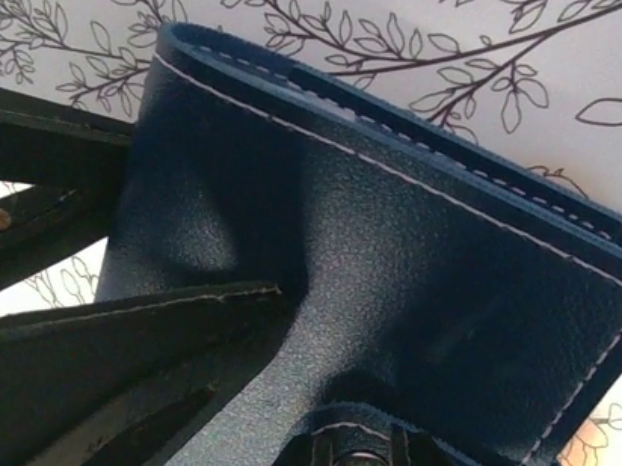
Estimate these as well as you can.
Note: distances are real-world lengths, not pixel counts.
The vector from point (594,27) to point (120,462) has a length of 8 cm.
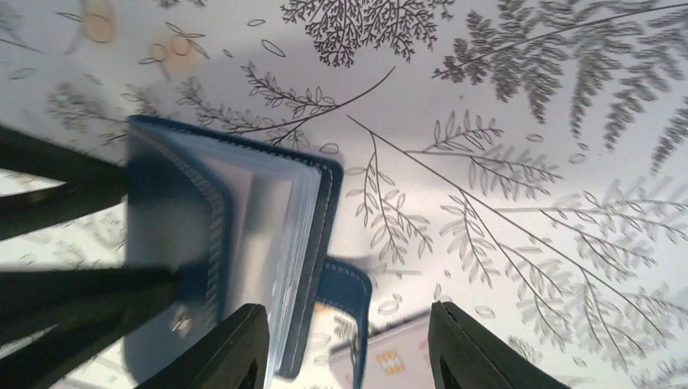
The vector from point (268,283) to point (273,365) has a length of 4 cm.
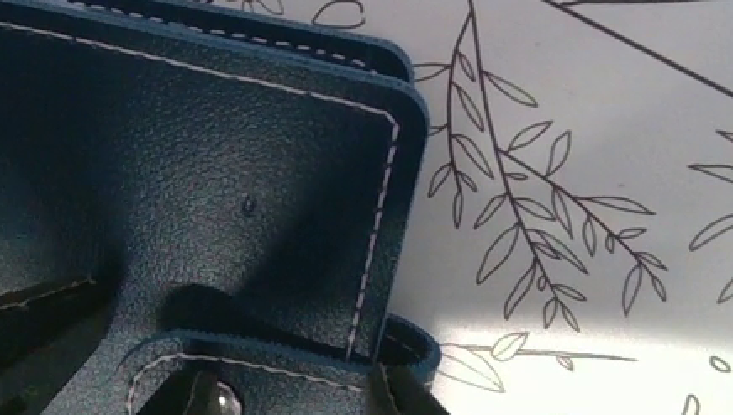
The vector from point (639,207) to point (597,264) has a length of 1 cm.
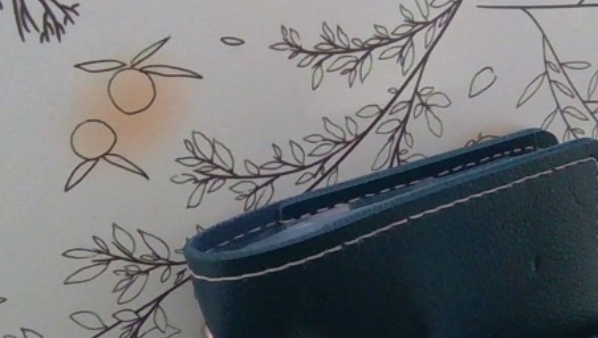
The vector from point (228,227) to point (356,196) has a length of 2 cm.
